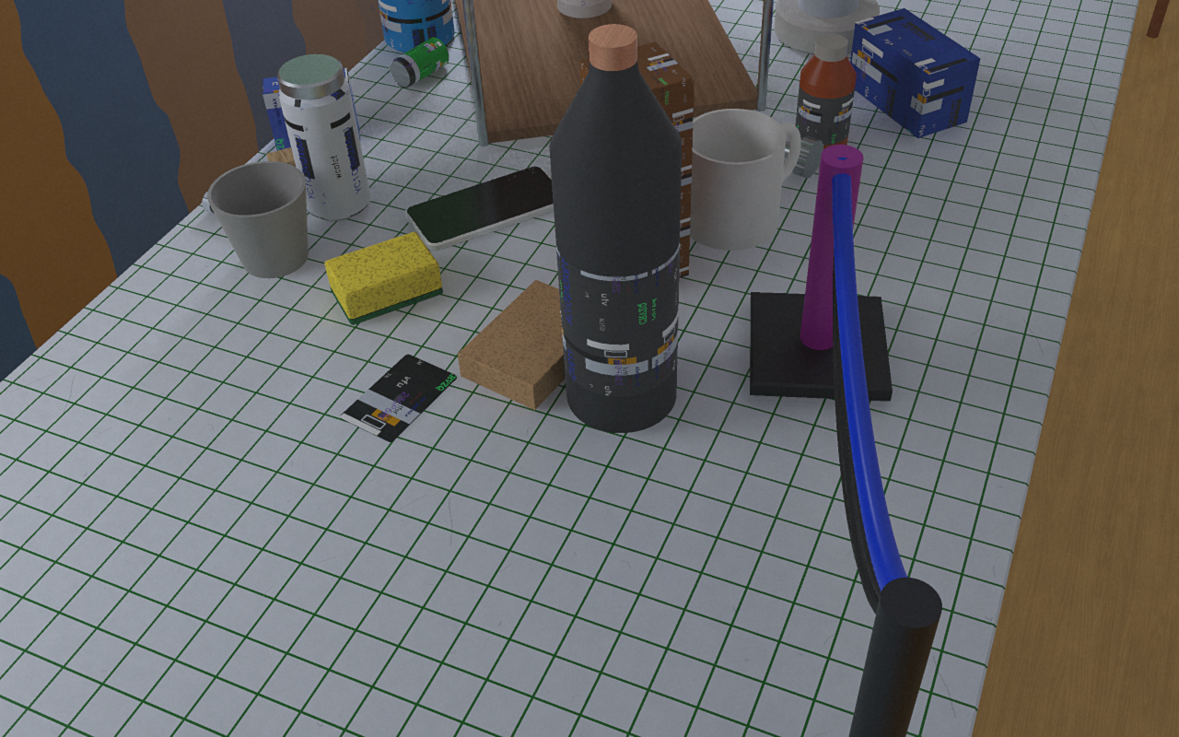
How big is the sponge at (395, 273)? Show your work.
Actual size ≈ 9.1 cm
Edge pixels: (333, 294), (435, 260)
Apparent size = √((435 - 333)² + (294 - 260)²) = 108 px
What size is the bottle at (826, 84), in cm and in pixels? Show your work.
Actual size ≈ 10.0 cm
Edge pixels: (820, 139), (833, 34)
Apparent size = √((833 - 820)² + (139 - 34)²) = 106 px
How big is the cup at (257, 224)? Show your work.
Actual size ≈ 10.5 cm
Edge pixels: (255, 162), (260, 277)
Apparent size = √((260 - 255)² + (277 - 162)²) = 115 px
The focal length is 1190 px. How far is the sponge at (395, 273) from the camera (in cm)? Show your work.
Distance = focal length · actual size / apparent size = 1190 · 9.1 / 108 = 100.3 cm
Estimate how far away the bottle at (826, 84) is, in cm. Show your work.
Distance = focal length · actual size / apparent size = 1190 · 10.0 / 106 = 112.3 cm
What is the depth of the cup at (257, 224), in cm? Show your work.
Distance = focal length · actual size / apparent size = 1190 · 10.5 / 115 = 108.7 cm
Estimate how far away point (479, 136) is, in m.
1.208
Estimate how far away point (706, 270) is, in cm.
105.7
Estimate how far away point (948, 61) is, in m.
1.162
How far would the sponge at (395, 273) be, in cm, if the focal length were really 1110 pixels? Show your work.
Distance = focal length · actual size / apparent size = 1110 · 9.1 / 108 = 93.5 cm
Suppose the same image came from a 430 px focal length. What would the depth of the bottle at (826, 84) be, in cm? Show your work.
Distance = focal length · actual size / apparent size = 430 · 10.0 / 106 = 40.6 cm
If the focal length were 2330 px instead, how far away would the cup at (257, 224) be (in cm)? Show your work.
Distance = focal length · actual size / apparent size = 2330 · 10.5 / 115 = 212.7 cm
